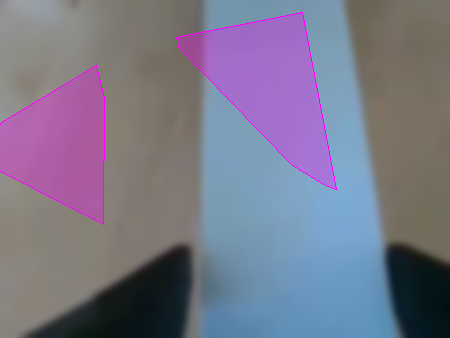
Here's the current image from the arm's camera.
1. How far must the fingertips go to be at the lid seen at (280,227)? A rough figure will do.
The gap from the gripper tips to the lid seen at (280,227) is around 13 millimeters.
